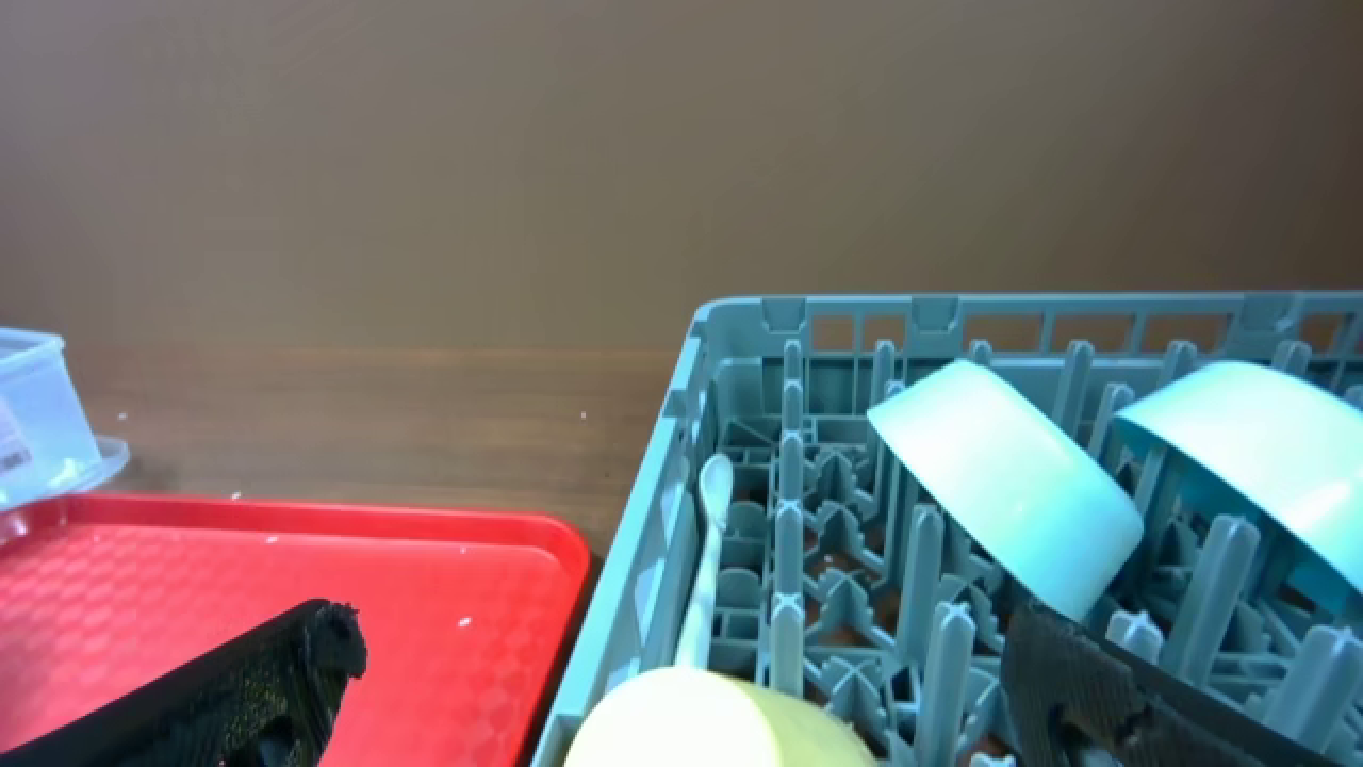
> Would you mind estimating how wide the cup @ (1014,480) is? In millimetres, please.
52 millimetres.
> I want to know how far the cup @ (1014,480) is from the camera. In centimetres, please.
24.9 centimetres.
